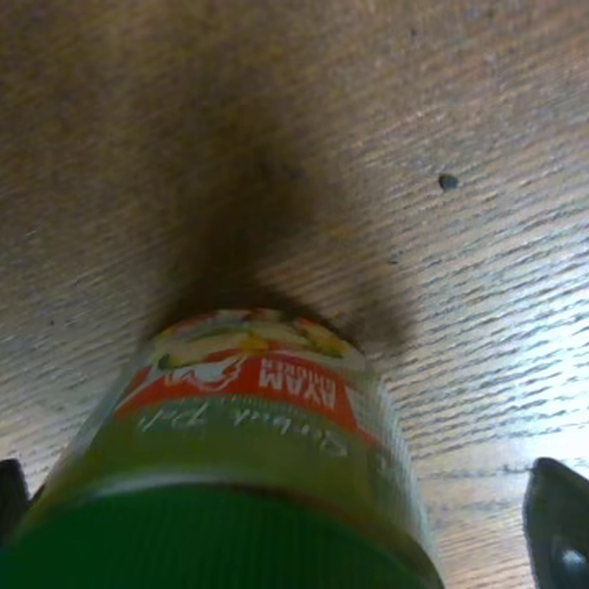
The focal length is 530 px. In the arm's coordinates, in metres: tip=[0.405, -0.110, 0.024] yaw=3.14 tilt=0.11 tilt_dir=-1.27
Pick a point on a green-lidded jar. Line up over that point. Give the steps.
Green-lidded jar: at (229, 483)
Spot straight below the gripper: (286, 395)
Error right in the image ≈ -0.005 m
Error up in the image ≈ 0.022 m (measured in the arm's xy plane; from this camera angle, the point appears below the landing spot)
Image right, in the arm's axes = (cos(yaw), sin(yaw)) = (cos(3.14), sin(3.14)) = (-1.000, 0.002)
Image up, in the arm's axes = (-sin(yaw), cos(yaw)) = (-0.002, -1.000)
Move = error right × image right + error up × image up = -0.005 × (-1.000, 0.002) + 0.022 × (-0.002, -1.000) = (0.005, -0.022) m
Target = tip + move = (0.405, -0.110) + (0.005, -0.022) = (0.410, -0.132) m
Length of the move = √(0.005² + (-0.022)²) = 0.023 m
Lined up before the move (within 0.02 m)? 0.023 ≥ 0.02, so no
